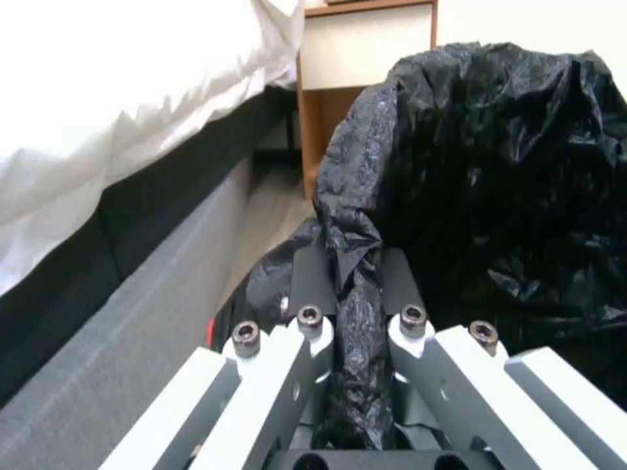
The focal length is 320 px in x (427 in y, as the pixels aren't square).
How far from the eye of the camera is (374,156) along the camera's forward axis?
14.1cm

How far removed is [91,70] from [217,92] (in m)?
0.268

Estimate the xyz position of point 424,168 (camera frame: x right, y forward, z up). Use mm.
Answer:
(61, 179, 29)

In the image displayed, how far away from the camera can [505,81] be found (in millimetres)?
174

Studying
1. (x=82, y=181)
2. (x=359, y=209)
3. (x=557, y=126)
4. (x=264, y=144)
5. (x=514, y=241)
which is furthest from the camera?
(x=264, y=144)

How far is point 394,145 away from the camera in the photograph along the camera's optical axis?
0.151 meters

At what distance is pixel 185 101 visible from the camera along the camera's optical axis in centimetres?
46.4

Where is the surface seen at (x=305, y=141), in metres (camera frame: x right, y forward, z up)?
(-0.032, 1.030, 0.232)

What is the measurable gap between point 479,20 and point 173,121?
107.9cm

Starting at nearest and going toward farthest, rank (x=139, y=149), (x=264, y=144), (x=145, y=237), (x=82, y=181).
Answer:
(x=82, y=181)
(x=139, y=149)
(x=145, y=237)
(x=264, y=144)

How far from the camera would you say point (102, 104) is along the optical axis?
1.045 feet

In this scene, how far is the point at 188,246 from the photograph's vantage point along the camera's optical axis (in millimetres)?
560

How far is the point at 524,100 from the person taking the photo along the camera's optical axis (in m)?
0.173

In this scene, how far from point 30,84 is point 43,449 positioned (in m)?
0.261

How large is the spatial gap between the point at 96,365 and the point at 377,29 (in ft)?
2.764

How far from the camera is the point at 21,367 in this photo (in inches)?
12.24

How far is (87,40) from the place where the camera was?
0.308 meters

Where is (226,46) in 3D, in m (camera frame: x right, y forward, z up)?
(-0.160, 0.575, 0.258)

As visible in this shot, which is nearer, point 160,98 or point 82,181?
point 82,181

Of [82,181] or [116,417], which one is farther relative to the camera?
[116,417]

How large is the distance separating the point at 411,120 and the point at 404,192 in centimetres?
3.0

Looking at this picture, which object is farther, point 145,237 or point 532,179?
point 145,237

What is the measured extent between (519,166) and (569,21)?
47.37 inches
